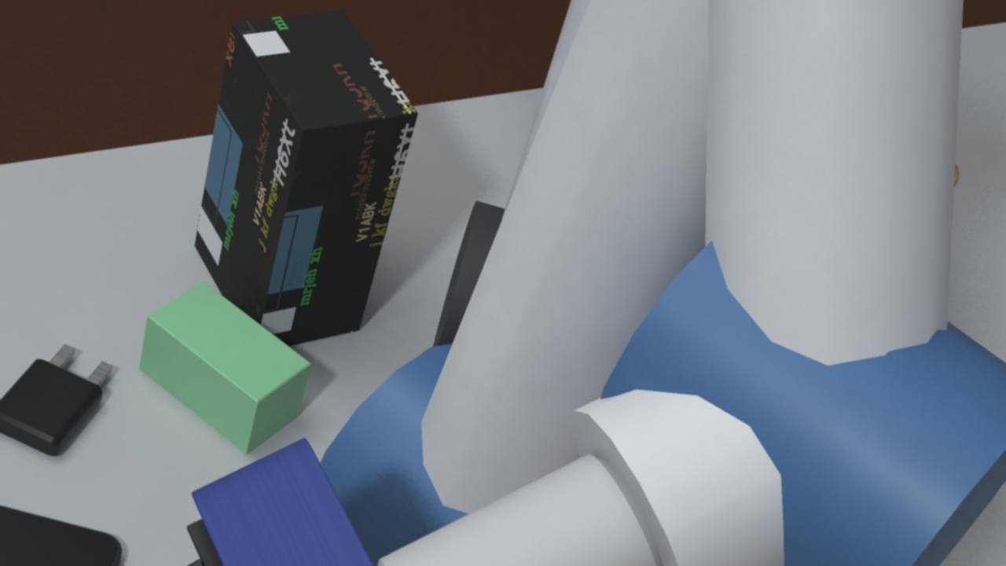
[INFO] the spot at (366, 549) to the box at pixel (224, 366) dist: 20.9 cm
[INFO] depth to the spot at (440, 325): 84.5 cm
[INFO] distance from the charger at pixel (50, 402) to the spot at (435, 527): 28.0 cm
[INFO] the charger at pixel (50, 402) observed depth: 84.5 cm
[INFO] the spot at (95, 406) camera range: 86.1 cm
